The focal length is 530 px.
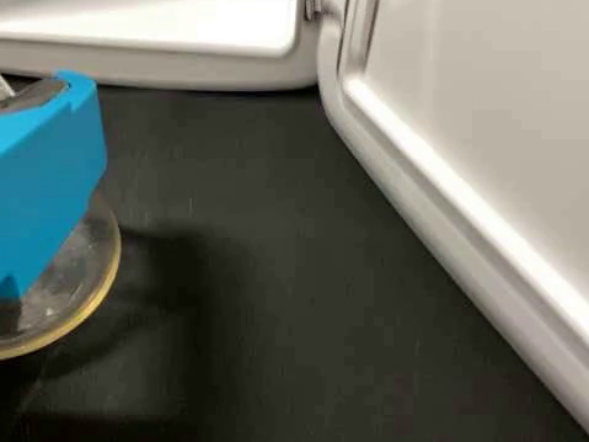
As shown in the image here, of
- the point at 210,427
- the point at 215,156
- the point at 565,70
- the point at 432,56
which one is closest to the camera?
the point at 565,70

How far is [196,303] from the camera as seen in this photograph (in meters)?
0.224

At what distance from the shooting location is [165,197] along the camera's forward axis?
26.6 centimetres

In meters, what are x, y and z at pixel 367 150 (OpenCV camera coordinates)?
(0.036, -0.035, 0.272)

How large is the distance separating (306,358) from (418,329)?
1.88 inches

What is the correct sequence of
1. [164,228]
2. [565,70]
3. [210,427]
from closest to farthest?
[565,70], [210,427], [164,228]

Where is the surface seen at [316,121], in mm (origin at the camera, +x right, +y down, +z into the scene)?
(13, -59, 318)

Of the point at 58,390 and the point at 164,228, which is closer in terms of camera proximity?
the point at 58,390

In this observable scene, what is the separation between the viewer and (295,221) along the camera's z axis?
0.855 ft

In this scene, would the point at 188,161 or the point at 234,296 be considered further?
the point at 188,161

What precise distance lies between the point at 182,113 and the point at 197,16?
71mm

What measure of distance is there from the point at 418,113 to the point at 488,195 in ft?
0.164

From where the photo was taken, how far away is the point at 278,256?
9.63 inches

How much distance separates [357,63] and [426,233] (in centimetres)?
9.1

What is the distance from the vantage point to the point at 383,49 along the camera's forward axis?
248 millimetres

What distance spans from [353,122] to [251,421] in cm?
15.5

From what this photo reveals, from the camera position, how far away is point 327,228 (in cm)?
25.9

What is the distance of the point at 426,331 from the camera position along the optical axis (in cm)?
22.3

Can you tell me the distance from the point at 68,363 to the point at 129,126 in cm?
15.1

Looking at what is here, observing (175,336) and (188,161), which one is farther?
(188,161)

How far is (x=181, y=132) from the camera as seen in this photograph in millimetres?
303

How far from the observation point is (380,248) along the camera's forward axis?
252mm

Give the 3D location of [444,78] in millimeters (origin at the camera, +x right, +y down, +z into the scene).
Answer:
(58, -56, 214)
